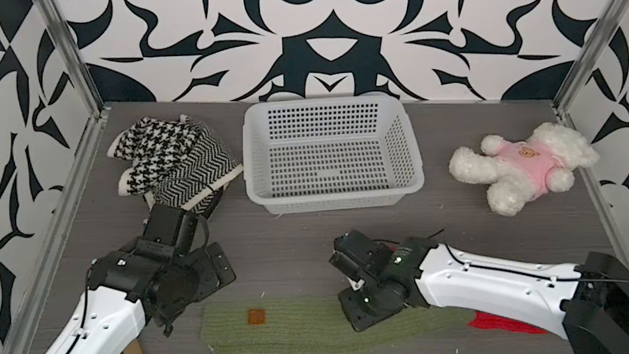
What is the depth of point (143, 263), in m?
0.57
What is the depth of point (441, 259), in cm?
59.8
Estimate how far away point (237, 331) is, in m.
0.86
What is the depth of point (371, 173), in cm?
108.6
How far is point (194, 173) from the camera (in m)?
0.99
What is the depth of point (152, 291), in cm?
56.1
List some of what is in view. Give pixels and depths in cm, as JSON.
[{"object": "white plastic basket", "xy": [299, 158], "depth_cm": 111.3}]
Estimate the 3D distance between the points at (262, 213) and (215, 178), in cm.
12.0
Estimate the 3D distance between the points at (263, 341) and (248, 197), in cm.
25.7
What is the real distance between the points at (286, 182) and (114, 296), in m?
0.57
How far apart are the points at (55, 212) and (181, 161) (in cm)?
35.0
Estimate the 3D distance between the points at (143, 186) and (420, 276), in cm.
58.9
